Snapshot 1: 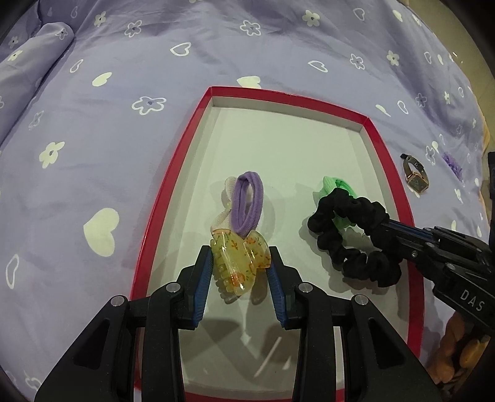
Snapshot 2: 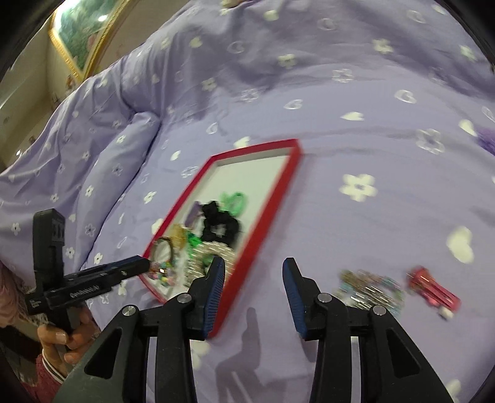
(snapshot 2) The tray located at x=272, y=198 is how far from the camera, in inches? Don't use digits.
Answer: nine inches
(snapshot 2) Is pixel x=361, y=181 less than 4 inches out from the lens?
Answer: nope
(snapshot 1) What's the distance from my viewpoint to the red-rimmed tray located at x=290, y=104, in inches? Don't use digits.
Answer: eight inches
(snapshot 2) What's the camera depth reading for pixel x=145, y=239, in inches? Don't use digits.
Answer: fourteen inches
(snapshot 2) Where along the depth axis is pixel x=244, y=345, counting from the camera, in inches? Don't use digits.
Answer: six inches
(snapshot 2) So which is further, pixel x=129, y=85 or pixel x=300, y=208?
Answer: pixel x=129, y=85
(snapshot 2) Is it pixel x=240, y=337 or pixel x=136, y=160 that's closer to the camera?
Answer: pixel x=240, y=337
